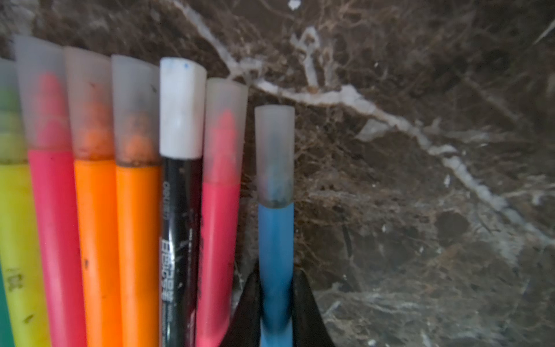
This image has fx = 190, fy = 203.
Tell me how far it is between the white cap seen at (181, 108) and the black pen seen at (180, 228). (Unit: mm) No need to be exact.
43
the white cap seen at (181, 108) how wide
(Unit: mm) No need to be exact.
16
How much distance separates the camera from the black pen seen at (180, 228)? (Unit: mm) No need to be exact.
77
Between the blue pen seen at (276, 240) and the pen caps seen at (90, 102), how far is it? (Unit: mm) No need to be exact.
83
